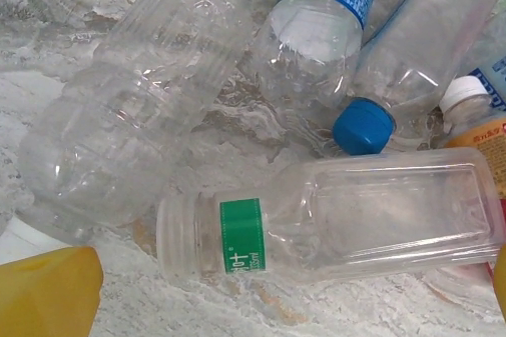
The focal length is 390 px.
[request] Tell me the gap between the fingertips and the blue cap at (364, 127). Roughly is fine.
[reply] 131 millimeters
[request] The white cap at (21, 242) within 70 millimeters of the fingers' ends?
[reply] no
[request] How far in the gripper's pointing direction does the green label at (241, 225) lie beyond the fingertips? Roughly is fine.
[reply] 72 millimeters
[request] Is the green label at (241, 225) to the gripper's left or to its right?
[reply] left
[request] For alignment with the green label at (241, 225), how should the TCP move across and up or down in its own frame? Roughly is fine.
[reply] left by 24 millimeters; down by 49 millimeters
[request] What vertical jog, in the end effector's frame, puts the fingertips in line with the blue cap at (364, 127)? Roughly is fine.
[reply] down by 24 millimeters
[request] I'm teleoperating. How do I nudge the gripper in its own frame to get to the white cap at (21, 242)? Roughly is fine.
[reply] left by 109 millimeters; down by 39 millimeters; forward by 49 millimeters
